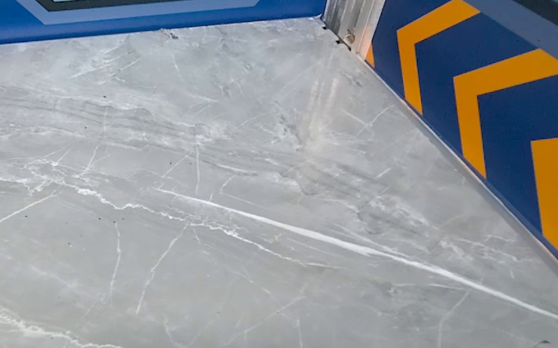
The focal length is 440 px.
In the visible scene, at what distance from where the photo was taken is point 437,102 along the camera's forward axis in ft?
1.43

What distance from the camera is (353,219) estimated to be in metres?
0.27

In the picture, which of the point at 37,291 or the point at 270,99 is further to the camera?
the point at 270,99

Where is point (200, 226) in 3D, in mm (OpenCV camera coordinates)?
(-45, 28, 241)

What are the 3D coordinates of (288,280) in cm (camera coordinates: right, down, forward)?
(0.3, 5.1, 22.7)

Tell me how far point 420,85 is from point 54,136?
0.33 metres

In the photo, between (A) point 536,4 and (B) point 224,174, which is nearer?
(B) point 224,174

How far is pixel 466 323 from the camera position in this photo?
0.761 ft

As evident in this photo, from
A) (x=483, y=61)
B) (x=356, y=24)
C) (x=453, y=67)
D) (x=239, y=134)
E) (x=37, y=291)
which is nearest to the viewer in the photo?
(x=37, y=291)

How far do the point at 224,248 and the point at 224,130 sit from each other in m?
0.10

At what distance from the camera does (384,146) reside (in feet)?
1.06

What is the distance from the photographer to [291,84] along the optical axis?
365 mm

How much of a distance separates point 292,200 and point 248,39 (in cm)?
19.4

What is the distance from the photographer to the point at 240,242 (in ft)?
0.79

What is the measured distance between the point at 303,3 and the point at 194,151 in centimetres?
26.9

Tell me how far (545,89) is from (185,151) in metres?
0.24

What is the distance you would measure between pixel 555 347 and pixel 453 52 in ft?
0.81

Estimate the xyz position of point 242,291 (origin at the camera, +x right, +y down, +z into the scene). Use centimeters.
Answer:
(-1.9, 5.5, 21.7)

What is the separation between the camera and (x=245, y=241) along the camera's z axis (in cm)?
24.0

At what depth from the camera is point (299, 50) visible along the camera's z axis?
1.336 feet

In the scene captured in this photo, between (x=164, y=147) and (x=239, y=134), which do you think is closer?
(x=164, y=147)

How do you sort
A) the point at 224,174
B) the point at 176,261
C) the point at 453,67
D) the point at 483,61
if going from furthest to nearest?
the point at 453,67, the point at 483,61, the point at 224,174, the point at 176,261

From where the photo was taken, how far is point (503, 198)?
386 millimetres
